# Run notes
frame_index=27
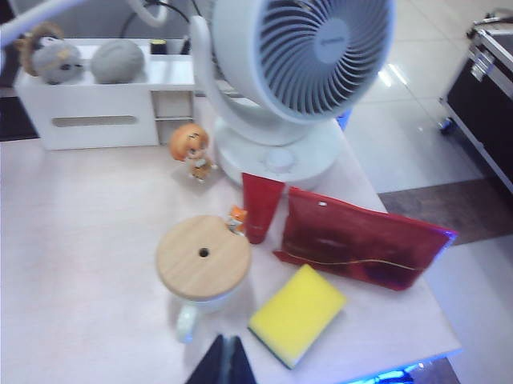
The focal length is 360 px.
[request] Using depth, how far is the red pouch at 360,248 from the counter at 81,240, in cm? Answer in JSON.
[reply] {"estimate_cm": 36.7}
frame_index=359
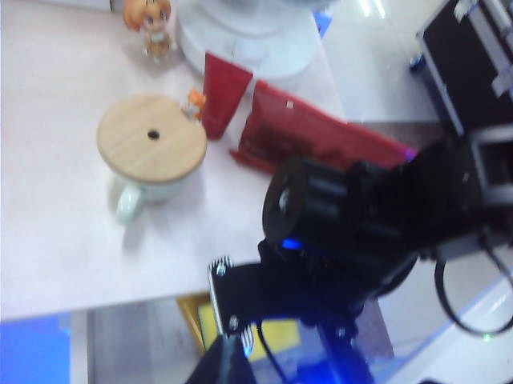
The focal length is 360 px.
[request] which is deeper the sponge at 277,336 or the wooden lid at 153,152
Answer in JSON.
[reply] {"estimate": "sponge"}
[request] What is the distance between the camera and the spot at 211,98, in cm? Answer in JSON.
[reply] {"estimate_cm": 41.6}
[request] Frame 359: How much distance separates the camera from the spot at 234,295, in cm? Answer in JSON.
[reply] {"estimate_cm": 27.0}
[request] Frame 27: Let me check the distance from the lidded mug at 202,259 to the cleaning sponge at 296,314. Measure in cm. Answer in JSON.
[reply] {"estimate_cm": 12.8}
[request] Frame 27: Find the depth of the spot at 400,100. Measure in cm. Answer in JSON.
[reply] {"estimate_cm": 208.5}
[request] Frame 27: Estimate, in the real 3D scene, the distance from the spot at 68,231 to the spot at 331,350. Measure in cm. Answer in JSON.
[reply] {"estimate_cm": 37.5}
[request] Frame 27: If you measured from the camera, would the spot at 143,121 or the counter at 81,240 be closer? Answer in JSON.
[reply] {"estimate": "counter at 81,240"}
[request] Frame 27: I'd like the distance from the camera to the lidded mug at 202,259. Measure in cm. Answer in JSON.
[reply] {"estimate_cm": 39.7}
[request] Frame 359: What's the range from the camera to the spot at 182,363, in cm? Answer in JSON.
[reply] {"estimate_cm": 50.3}
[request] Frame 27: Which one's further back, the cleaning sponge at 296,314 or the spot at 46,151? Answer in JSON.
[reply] {"estimate": "spot at 46,151"}
